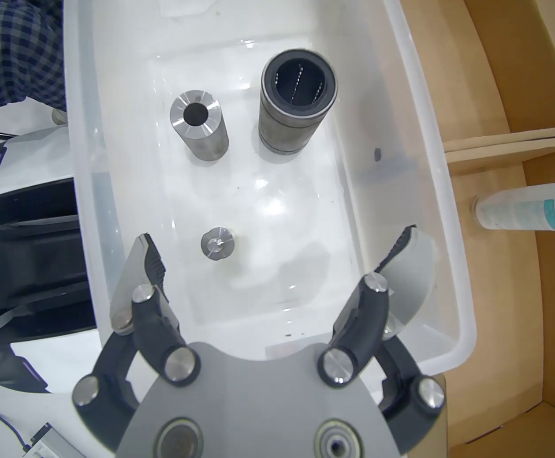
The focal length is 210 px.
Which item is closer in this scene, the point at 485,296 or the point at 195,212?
the point at 195,212

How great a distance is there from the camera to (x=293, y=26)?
19.2 cm

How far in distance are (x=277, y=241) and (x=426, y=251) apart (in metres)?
0.134

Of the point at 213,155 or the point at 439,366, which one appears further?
the point at 213,155

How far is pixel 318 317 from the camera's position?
21.3 centimetres

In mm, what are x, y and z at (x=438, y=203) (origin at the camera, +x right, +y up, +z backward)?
(89, 14, -117)

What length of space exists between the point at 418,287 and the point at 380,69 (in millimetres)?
139

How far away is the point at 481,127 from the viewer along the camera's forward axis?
0.730 feet

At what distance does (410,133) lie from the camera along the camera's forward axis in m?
0.123

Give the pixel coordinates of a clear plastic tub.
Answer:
(428, 128)

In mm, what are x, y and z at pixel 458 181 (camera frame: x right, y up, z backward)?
(193, 50, -220)

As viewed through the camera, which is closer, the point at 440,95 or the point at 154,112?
the point at 154,112

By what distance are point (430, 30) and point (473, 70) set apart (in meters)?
0.069

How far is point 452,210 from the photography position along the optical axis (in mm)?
115

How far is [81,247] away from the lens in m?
0.453

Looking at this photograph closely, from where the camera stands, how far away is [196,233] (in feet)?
0.650

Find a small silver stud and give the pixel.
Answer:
(218,243)

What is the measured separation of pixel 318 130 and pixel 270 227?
0.109 m

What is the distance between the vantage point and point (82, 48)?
98mm
